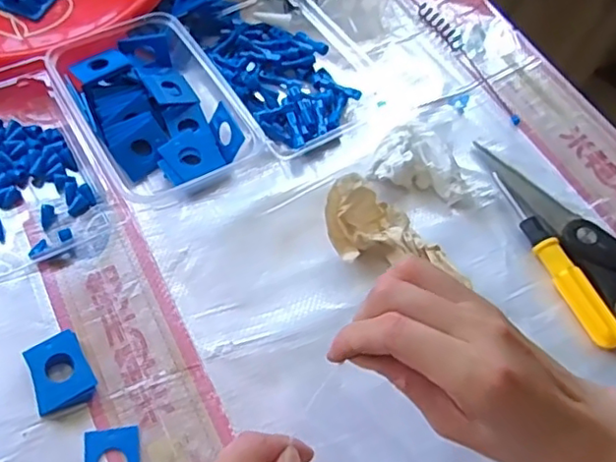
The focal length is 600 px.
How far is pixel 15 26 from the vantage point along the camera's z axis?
499mm

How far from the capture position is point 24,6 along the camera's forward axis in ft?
1.645

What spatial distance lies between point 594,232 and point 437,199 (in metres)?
0.112

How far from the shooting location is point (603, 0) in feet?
4.927

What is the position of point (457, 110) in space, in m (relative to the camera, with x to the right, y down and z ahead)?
(0.124, -0.102, 0.529)

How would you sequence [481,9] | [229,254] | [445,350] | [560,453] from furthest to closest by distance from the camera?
[481,9]
[229,254]
[560,453]
[445,350]

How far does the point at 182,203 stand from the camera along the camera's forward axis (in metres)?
0.435

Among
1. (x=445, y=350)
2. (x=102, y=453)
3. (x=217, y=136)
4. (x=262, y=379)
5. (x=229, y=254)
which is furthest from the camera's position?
(x=217, y=136)

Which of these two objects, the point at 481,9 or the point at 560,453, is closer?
the point at 560,453

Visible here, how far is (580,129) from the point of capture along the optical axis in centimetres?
53.8

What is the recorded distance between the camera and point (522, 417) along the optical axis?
283 mm

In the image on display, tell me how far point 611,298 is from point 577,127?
0.165 meters

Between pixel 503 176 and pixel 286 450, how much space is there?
0.298 metres

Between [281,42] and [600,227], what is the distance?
0.954ft

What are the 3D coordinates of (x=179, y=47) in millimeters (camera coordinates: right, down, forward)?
(-108, -154, 492)

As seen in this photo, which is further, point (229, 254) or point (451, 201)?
point (451, 201)

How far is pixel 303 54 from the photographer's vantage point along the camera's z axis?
1.706 feet

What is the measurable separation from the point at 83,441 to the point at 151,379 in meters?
0.053

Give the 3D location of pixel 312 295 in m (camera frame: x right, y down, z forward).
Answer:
(0.002, 0.044, 0.413)

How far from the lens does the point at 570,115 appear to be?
0.546 meters

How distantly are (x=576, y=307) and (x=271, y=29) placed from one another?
328 millimetres

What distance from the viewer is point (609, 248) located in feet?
1.519

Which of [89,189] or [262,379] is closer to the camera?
[262,379]
